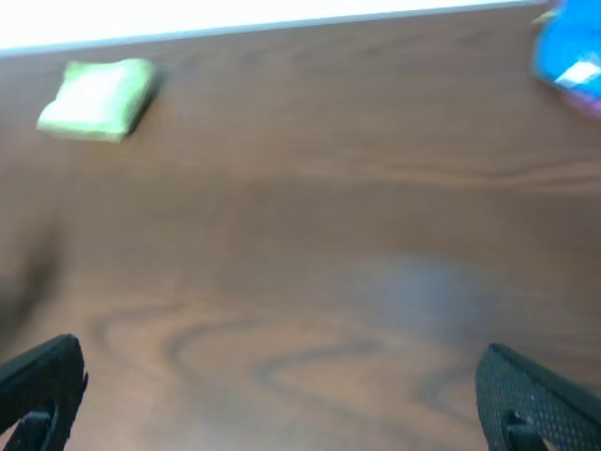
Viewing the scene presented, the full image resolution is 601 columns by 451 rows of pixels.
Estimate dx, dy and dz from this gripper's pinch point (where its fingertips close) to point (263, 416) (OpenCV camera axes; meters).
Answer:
(-0.025, 0.126, 0.244)

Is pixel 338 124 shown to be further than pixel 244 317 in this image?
Yes

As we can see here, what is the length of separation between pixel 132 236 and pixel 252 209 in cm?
15.4

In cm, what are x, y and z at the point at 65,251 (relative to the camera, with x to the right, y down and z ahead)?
(-29.6, 3.2, 49.4)

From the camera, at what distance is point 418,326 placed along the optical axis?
0.358 metres

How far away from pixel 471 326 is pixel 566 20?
38.1 cm

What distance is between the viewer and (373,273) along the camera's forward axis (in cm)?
39.4

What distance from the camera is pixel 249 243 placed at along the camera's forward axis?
444mm

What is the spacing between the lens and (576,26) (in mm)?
475

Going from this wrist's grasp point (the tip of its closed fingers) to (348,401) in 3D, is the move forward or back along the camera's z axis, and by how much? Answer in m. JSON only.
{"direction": "forward", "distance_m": 0.239}

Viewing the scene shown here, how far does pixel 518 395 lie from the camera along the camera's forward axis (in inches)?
3.21

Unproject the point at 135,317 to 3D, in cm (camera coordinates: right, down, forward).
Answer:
(-17.4, 9.7, 41.9)

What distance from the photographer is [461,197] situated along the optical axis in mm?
424

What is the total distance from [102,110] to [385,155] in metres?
0.419

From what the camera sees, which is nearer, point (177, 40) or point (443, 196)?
point (443, 196)

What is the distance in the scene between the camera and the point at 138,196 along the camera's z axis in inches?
20.71

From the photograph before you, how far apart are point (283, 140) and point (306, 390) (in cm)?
31.0

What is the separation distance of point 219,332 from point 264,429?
99 millimetres

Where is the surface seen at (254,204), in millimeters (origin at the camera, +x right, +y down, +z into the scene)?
(-54, -24, 474)

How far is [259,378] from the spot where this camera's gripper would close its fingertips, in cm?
28.3

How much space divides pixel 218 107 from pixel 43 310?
0.359 m

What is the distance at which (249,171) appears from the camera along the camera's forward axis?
20.05 inches

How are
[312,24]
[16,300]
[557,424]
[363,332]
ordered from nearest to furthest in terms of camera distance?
[557,424] → [363,332] → [16,300] → [312,24]

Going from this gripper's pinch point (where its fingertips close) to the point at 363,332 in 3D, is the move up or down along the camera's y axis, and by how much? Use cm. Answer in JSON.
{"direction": "down", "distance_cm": 6.0}

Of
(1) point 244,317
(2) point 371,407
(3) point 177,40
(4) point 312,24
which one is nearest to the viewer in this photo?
(2) point 371,407

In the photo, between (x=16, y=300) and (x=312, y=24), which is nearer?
(x=16, y=300)

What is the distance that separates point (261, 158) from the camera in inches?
20.35
